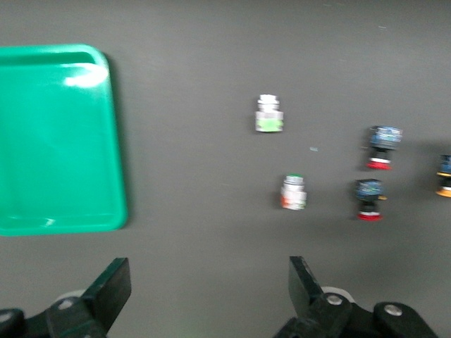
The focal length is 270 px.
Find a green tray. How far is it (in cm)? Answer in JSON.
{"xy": [61, 184], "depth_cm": 52.8}
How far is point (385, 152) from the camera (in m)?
0.490
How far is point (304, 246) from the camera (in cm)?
55.6
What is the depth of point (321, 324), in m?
0.089
